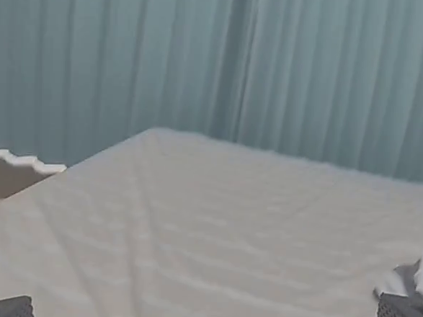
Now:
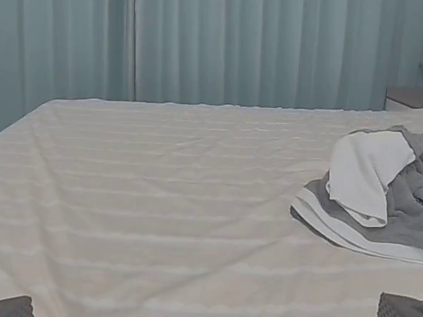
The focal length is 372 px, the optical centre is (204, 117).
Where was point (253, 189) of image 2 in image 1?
[340, 260]
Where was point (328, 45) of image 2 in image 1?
out of view
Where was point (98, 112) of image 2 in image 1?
[198, 148]
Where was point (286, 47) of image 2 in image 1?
[394, 112]
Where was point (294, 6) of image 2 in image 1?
[408, 72]
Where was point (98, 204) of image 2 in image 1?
[186, 246]
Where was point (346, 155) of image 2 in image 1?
out of view
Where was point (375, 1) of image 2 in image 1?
out of view
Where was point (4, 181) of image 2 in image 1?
[101, 202]
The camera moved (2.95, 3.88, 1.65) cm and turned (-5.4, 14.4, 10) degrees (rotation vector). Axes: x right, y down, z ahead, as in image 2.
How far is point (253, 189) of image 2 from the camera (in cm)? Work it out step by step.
Match in image 1: (340, 260)
Lens distortion: too large to triangulate
Depth ≈ 78.3 cm
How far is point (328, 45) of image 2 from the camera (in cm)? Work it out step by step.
Match in image 1: out of view, so can't triangulate
Depth ≈ 172.4 cm
